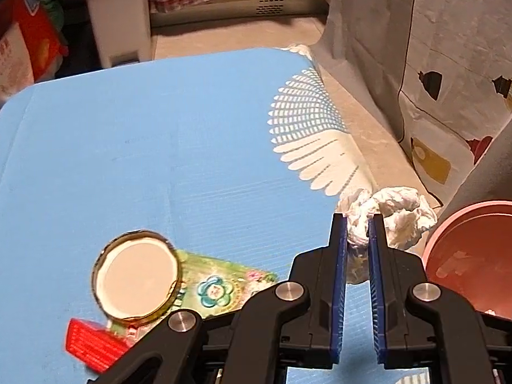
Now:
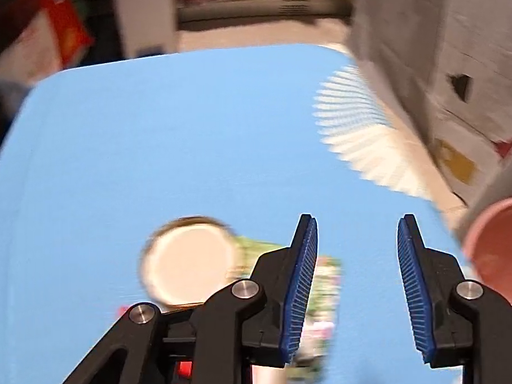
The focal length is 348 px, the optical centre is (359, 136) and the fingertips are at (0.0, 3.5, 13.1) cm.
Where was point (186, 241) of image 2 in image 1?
[131, 255]
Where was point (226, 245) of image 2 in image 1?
[172, 259]
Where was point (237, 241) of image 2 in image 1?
[176, 255]
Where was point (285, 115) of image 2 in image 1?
[238, 123]
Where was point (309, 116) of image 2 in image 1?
[264, 124]
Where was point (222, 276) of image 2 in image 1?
[166, 290]
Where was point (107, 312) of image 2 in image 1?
[64, 323]
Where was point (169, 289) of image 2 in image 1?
[115, 302]
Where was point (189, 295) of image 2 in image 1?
[134, 309]
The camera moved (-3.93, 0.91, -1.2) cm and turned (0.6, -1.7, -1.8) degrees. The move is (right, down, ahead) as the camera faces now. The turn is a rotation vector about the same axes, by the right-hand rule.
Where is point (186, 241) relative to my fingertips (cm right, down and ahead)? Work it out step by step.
Same point in image 1: (131, 255)
Lens distortion: too large to triangulate
Estimated depth ≈ 23.3 cm
Right of the camera ≈ -13.2 cm
Down from the camera ≈ 7.9 cm
From the fingertips = (right, down, depth) - fingertips = (-13.2, 7.9, 23.3) - (0.0, 3.5, 13.1) = (-13.2, 4.4, 10.2) cm
If I closed now, would that point be between the fingertips? no
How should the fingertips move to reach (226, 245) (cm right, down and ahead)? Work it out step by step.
Same point in image 1: (172, 259)
Lens distortion: too large to triangulate
Estimated depth ≈ 23.0 cm
Right of the camera ≈ -9.6 cm
Down from the camera ≈ 7.9 cm
From the fingertips = (right, down, depth) - fingertips = (-9.6, 7.9, 23.0) - (0.0, 3.5, 13.1) = (-9.6, 4.4, 9.9) cm
If I closed now, would that point be between the fingertips? no
